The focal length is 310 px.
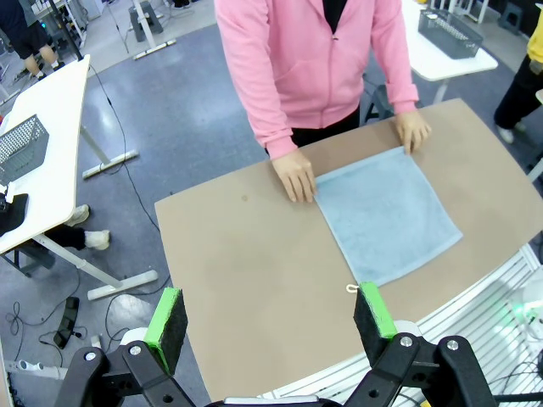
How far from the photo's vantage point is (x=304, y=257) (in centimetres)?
76.5

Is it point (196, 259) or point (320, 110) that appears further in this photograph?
point (320, 110)

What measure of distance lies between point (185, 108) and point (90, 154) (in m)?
0.89

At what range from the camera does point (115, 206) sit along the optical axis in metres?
1.95

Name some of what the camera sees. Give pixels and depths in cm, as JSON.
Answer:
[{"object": "pale blue-grey towel", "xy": [386, 213], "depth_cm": 80.1}]

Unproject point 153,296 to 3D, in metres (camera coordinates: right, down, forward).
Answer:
(-0.672, 0.501, 1.645)

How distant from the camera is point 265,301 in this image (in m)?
0.72

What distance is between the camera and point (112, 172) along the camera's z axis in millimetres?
2100

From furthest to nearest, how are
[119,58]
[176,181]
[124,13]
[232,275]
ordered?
[124,13]
[119,58]
[176,181]
[232,275]

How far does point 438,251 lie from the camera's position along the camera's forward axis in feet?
2.41

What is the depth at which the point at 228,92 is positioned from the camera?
2401 millimetres

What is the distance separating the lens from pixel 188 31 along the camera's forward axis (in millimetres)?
3065

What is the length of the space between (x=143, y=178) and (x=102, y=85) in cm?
143.0

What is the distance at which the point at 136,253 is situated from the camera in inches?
69.94

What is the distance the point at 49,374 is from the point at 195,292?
0.93 metres

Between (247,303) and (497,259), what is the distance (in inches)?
27.69

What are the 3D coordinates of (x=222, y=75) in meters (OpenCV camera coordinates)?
(-0.426, -1.191, 2.543)

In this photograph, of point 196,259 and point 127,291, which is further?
point 127,291
